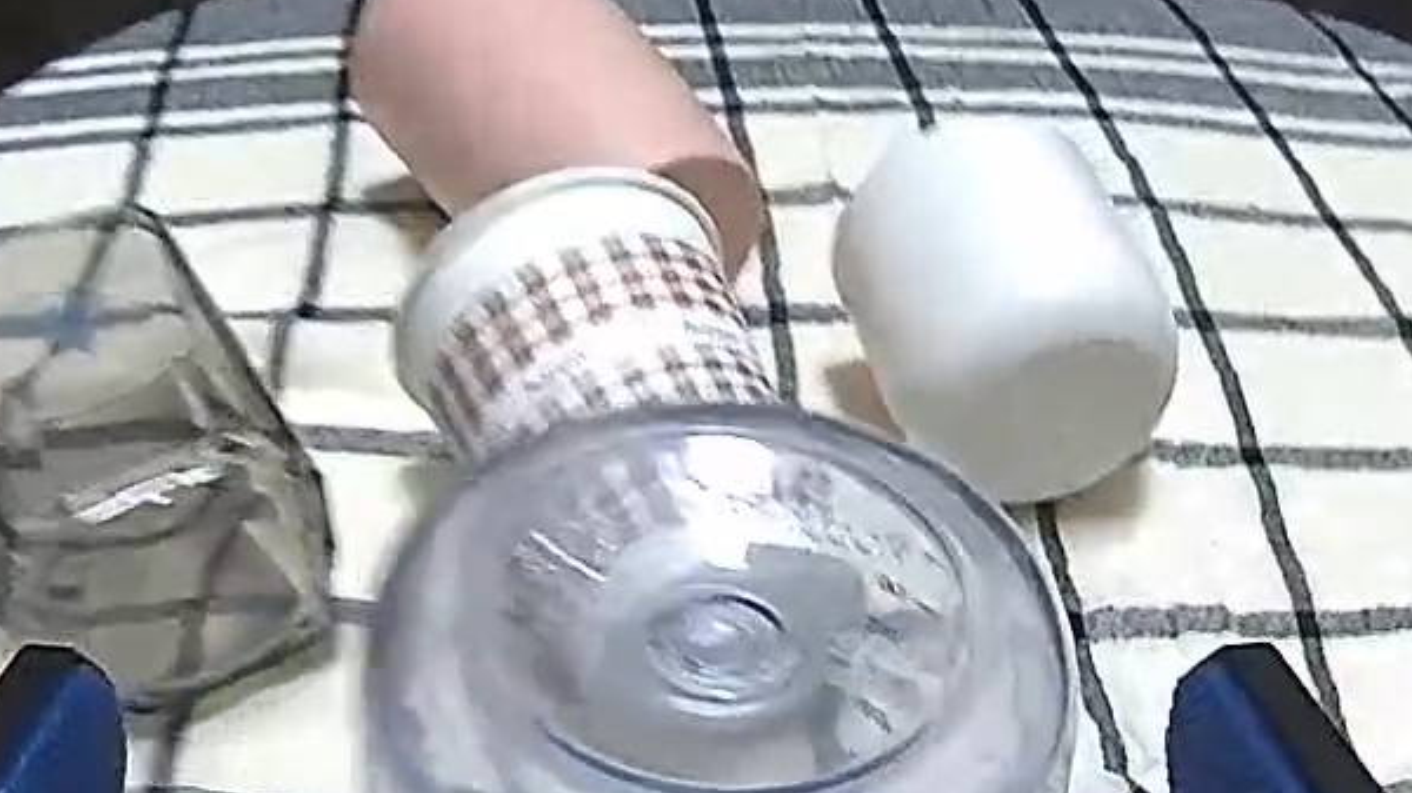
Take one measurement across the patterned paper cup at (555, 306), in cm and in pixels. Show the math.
Physical span ≈ 6.7 cm
Opposite edges: (397, 338), (725, 273)
Apparent span = √((725 - 397)² + (338 - 273)²) = 334 px
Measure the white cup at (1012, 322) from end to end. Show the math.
Physical span ≈ 8.7 cm
Opposite edges: (895, 141), (1108, 471)
Apparent span = √((1108 - 895)² + (471 - 141)²) = 393 px
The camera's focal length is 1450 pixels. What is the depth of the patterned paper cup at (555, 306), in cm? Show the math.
Distance from the camera = focal length · physical span / apparent span = 1450 · 6.7 / 334 = 29.1 cm
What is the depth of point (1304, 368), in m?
0.357
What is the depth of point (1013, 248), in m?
0.296
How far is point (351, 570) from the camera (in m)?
0.294
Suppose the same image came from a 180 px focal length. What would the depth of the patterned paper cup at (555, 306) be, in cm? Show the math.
Distance from the camera = focal length · physical span / apparent span = 180 · 6.7 / 334 = 3.6 cm
